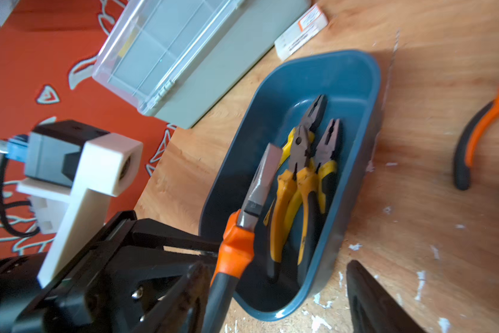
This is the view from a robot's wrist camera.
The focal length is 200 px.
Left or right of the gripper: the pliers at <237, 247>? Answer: Left.
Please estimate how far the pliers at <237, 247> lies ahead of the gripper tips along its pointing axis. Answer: Around 0.031 m.
